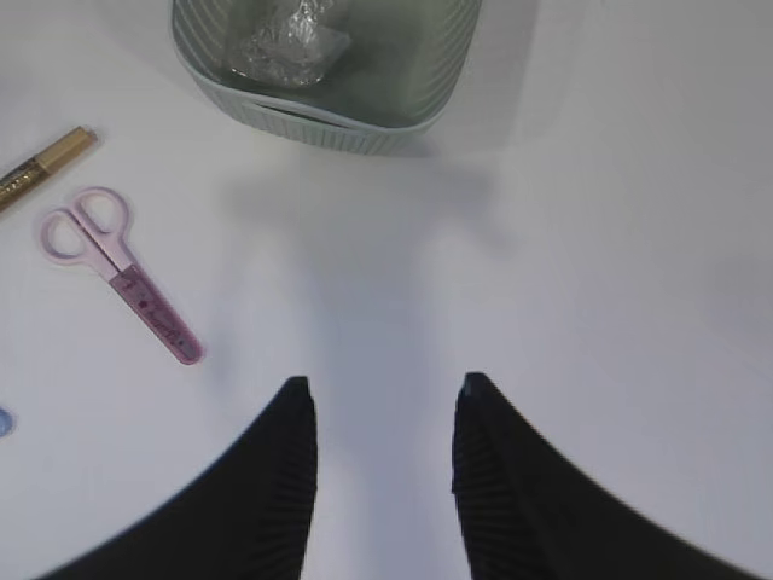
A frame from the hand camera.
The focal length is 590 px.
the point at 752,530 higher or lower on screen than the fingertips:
lower
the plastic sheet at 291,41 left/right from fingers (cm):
left 4.9
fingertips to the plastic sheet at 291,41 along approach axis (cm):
28.3
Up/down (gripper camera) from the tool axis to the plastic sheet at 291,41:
up
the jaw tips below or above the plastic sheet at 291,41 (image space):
below
